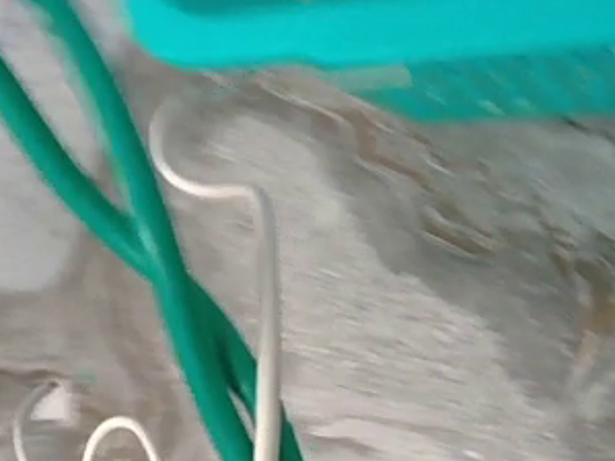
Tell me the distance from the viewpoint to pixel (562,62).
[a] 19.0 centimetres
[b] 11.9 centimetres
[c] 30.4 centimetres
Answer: [a]
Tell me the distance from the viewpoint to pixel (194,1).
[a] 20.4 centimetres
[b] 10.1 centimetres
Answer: [a]
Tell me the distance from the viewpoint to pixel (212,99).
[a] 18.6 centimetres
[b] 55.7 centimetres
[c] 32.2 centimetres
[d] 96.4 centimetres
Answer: [c]
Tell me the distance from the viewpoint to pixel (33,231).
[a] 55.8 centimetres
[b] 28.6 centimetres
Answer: [b]
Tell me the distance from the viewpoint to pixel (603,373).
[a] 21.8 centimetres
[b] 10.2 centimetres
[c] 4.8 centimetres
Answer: [a]
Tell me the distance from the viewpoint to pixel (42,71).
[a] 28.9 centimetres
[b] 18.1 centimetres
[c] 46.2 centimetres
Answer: [a]
